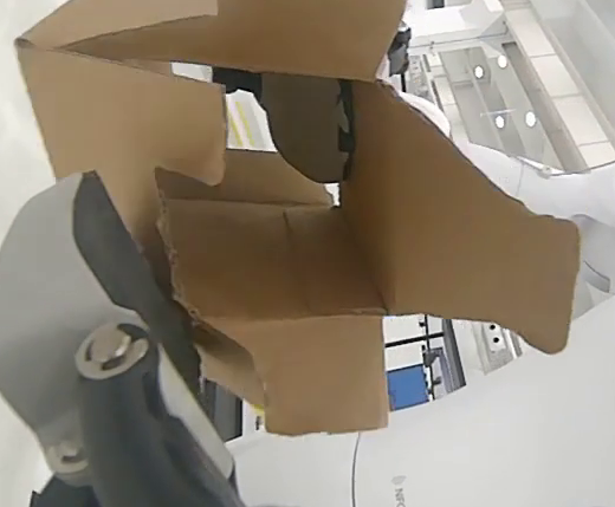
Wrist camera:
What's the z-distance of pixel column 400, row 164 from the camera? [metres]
The depth is 0.145 metres.
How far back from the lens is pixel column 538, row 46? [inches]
Depth: 235.2 inches.
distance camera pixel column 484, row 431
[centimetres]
Maybe 47.8 centimetres.
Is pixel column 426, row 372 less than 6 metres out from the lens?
Yes.
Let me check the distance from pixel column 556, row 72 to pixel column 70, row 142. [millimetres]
approx 6642 millimetres
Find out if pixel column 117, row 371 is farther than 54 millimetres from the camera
Yes.
